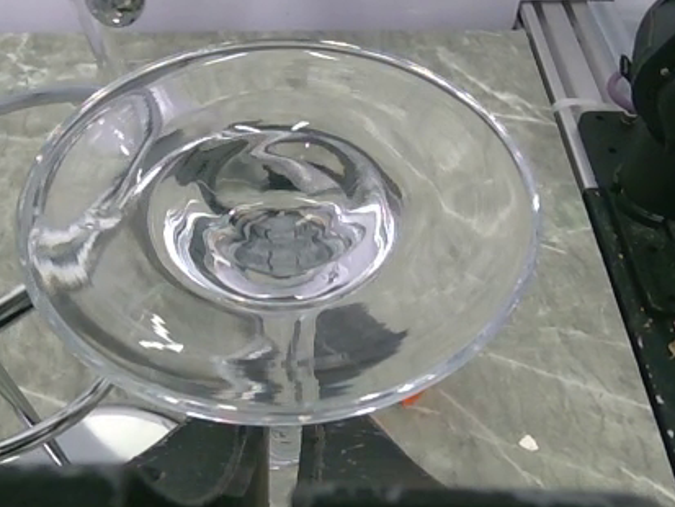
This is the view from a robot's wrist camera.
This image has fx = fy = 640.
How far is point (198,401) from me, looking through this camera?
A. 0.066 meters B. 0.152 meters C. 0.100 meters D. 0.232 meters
C.
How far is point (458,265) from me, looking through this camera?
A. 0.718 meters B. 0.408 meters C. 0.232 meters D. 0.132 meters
D.
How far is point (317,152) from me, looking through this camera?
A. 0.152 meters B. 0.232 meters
A.
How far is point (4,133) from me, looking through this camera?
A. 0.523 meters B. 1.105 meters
A.
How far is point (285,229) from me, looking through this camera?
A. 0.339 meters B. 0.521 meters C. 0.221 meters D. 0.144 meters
D.
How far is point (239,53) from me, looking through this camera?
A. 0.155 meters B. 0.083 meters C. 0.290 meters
A.
